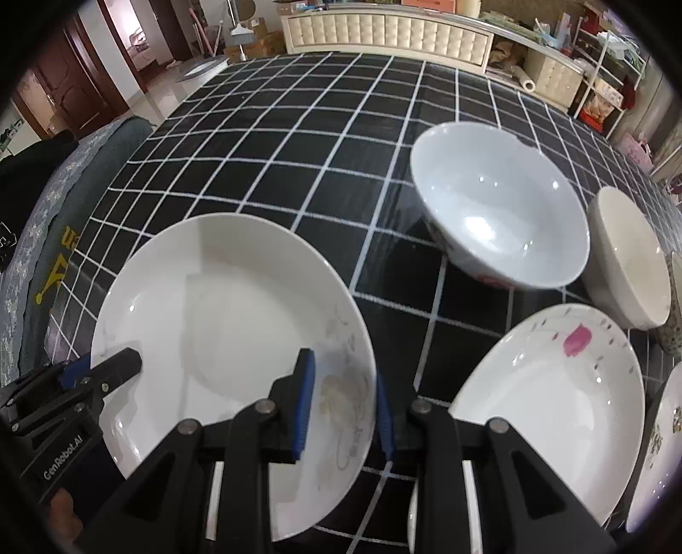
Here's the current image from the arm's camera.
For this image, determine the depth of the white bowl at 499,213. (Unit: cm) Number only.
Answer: 14.1
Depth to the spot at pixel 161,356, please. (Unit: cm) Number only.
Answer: 14.0
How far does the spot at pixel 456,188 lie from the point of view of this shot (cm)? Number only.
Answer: 14.0
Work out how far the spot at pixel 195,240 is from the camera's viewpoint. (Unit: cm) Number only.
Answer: 14.1
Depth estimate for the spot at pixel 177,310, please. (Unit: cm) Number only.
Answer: 14.8
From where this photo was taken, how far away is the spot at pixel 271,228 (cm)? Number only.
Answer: 13.1
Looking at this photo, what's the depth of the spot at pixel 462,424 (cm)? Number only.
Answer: 7.1
